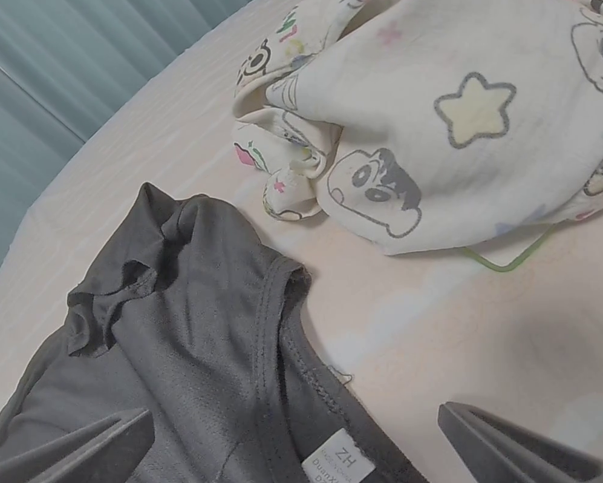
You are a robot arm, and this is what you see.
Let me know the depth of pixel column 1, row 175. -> 1.157 m
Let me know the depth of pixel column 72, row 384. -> 0.200 m
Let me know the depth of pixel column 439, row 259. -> 0.133 m
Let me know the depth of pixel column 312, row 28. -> 0.127 m
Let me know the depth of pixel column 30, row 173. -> 1.226 m
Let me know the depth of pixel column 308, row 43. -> 0.129 m
